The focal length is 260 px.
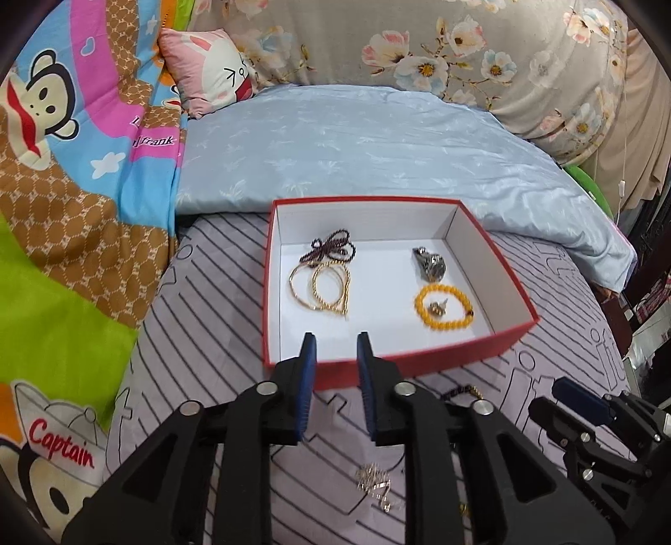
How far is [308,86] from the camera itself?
803mm

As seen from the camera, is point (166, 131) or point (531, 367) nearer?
point (531, 367)

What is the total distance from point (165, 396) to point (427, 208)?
0.346m

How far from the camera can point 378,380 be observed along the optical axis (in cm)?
8.4

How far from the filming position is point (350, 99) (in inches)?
29.43

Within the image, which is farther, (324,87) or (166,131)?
(324,87)

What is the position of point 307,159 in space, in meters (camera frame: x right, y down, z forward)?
(-0.046, -0.181, 0.387)

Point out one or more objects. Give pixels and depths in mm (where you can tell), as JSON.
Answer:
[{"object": "yellow bead bracelet", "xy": [444, 303]}, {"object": "dark bead string", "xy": [333, 247]}, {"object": "red box", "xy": [419, 360], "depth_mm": 167}, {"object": "silver watch", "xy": [429, 261], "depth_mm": 276}, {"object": "pale blue quilt", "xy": [377, 142], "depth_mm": 470}, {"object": "pink pillow", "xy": [209, 79], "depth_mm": 542}]

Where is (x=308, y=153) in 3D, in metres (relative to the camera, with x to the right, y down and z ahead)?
(-0.046, -0.202, 0.404)

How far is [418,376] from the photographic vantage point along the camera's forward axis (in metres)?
0.207

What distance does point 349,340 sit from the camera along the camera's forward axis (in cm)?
23.0

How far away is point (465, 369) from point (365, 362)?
0.170 meters

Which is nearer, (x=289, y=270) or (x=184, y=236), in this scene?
(x=289, y=270)

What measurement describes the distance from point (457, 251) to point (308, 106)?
609 millimetres

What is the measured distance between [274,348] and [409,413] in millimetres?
136

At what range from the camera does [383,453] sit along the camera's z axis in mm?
163

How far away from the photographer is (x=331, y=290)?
0.266 metres

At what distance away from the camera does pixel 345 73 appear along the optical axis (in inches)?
31.18
